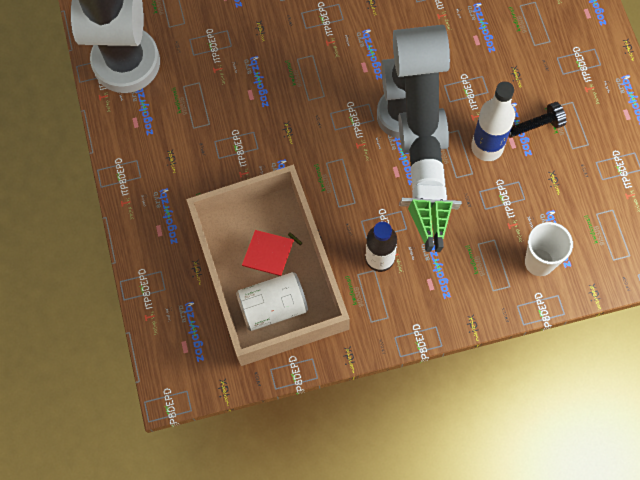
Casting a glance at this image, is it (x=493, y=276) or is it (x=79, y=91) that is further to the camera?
(x=79, y=91)

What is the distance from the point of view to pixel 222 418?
2477 mm

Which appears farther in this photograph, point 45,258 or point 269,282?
point 45,258

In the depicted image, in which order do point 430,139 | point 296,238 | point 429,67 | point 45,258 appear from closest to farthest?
1. point 429,67
2. point 430,139
3. point 296,238
4. point 45,258

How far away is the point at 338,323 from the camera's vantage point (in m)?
1.787

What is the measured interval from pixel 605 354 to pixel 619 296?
68.3 cm

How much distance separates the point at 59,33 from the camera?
2822 mm

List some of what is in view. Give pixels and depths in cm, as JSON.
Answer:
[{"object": "can", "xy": [272, 301], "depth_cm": 179.4}, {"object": "tile", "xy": [267, 252], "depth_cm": 184.6}]

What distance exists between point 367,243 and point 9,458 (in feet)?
3.809

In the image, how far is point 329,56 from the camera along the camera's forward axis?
2.029 m

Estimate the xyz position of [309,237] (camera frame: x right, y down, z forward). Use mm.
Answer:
(-19, -5, 1907)

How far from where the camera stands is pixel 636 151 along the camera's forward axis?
1.950 m

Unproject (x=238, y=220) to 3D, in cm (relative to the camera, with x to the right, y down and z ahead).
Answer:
(-14.9, -3.6, 192.1)

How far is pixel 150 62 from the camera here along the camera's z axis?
1994 mm

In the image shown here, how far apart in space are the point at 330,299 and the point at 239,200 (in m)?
0.248

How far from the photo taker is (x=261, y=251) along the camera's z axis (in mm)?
1847

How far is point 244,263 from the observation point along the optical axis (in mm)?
1838

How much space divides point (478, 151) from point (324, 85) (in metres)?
0.322
